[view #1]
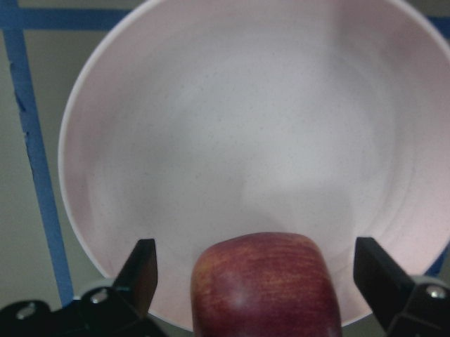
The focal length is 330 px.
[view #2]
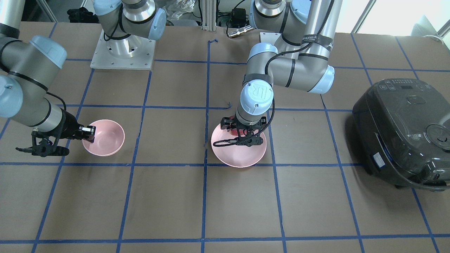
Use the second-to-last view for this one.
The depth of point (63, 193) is 159mm.
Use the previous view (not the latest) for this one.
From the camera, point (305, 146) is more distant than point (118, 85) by 24mm.
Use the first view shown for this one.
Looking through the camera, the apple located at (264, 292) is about 115mm away.
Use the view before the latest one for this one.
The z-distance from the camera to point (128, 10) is 139mm.
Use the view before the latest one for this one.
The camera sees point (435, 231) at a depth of 178mm.
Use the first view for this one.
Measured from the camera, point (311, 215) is 183mm away.
